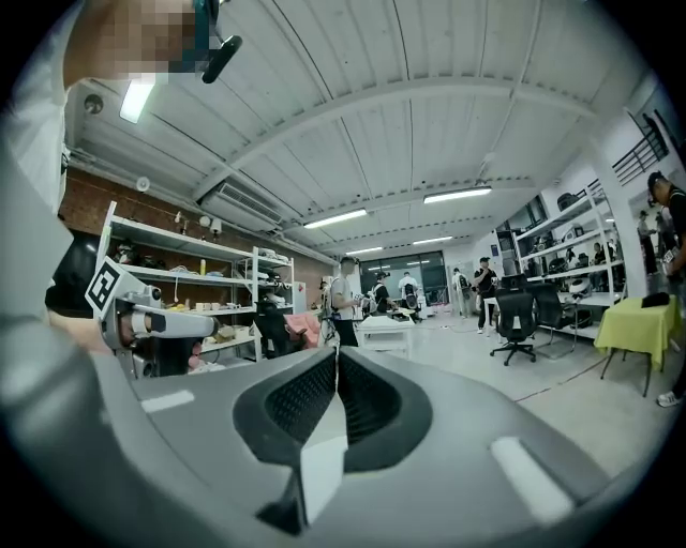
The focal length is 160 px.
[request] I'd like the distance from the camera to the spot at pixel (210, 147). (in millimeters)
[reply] 1492 mm
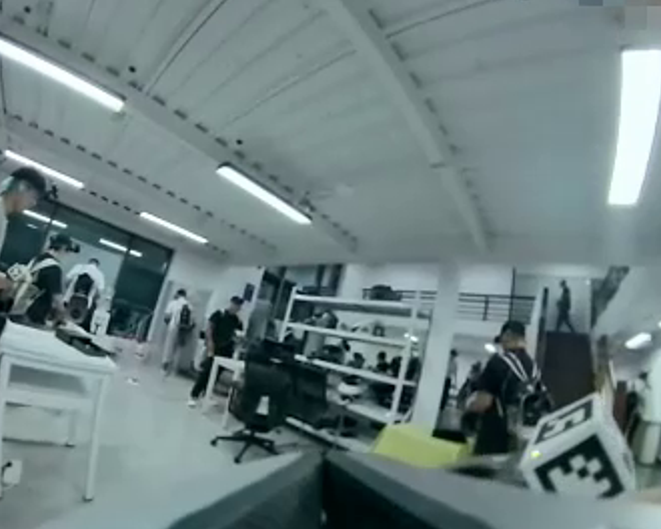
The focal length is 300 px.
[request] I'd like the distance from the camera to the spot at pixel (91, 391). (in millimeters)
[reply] 1393 mm
